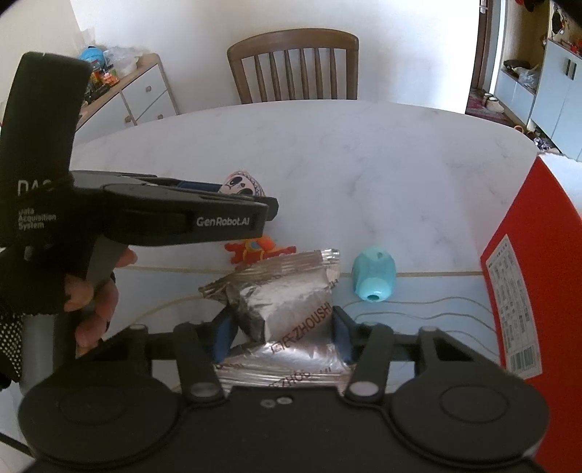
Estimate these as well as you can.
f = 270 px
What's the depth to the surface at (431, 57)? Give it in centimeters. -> 72.7 cm
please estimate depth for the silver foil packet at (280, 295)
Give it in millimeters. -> 123 mm
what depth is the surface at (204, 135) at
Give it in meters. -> 0.344 m
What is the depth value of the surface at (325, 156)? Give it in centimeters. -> 27.8 cm
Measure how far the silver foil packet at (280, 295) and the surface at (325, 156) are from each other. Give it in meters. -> 0.201 m
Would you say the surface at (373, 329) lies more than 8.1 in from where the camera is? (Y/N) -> N
